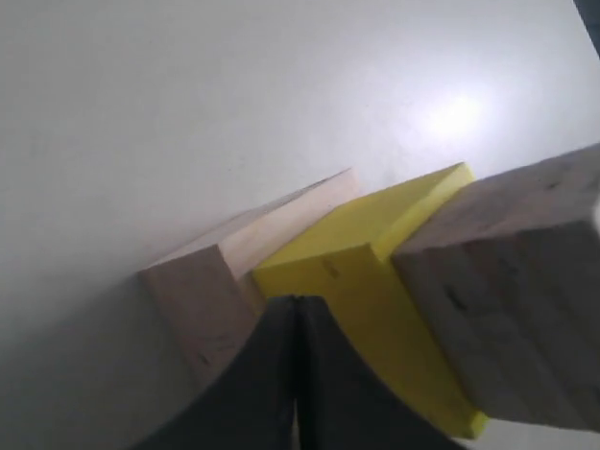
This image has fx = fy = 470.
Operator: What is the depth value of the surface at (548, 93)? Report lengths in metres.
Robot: Around 0.560 metres.
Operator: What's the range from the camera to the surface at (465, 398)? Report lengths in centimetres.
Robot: I'd estimate 12.7 centimetres.
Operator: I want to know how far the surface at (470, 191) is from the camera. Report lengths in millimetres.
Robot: The depth is 143 millimetres.
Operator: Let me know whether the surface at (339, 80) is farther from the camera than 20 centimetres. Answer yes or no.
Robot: yes
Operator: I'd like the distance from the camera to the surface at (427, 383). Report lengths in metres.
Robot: Depth: 0.129 metres.
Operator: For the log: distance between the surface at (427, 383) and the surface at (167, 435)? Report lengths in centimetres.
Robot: My estimate is 8.5 centimetres.
